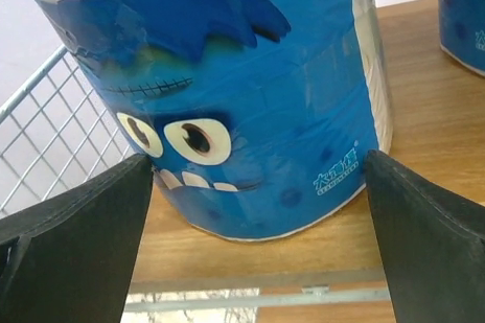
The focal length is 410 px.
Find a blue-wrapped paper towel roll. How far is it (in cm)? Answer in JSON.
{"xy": [215, 15], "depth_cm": 10.2}
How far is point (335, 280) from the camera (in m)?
0.137
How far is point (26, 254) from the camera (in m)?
0.075
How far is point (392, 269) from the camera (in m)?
0.118
